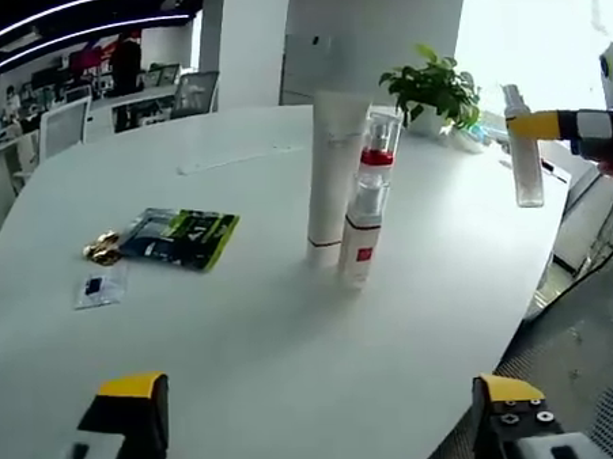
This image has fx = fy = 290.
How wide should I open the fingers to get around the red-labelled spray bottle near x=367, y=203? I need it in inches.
1.2
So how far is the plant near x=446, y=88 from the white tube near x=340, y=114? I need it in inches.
33.6
